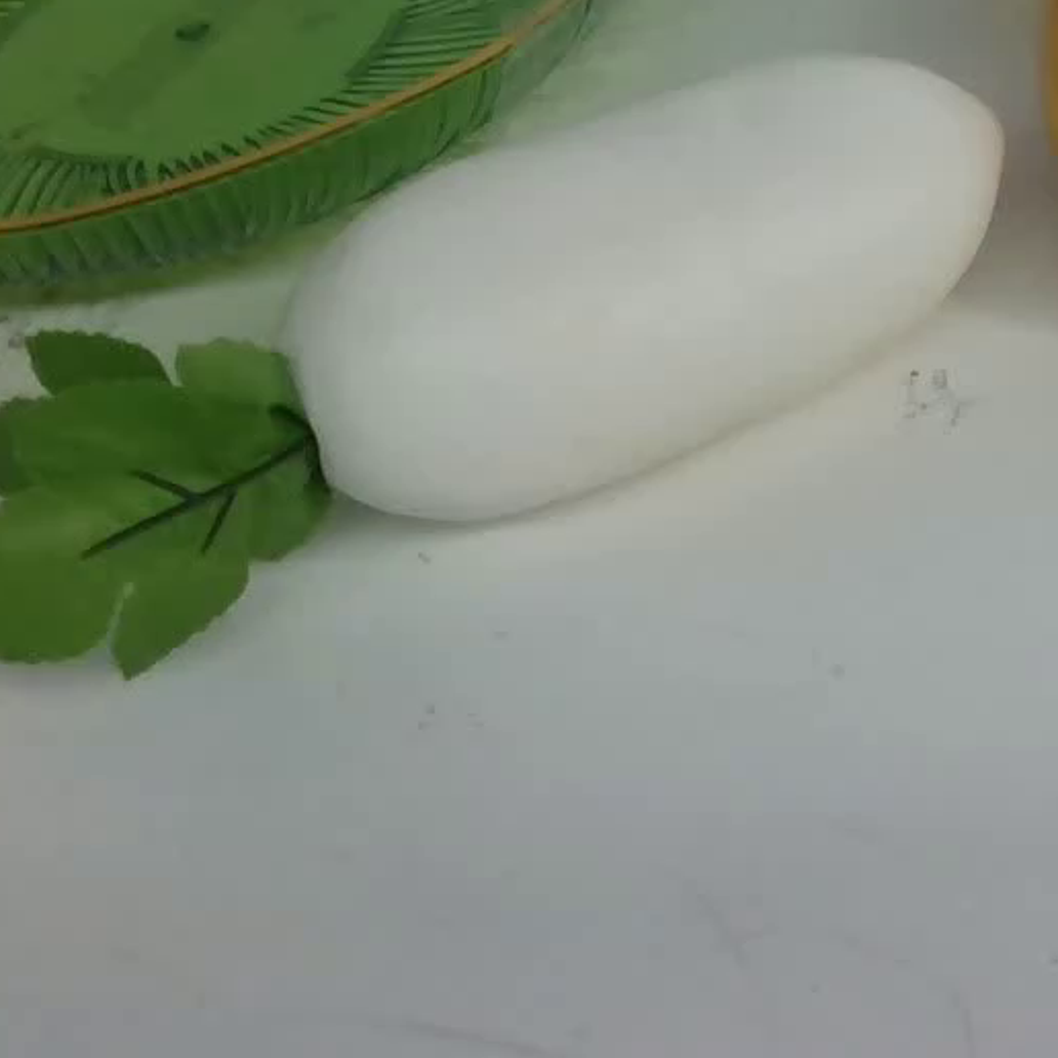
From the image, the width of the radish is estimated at 5.6 cm.
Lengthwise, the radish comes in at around 12.0 cm.
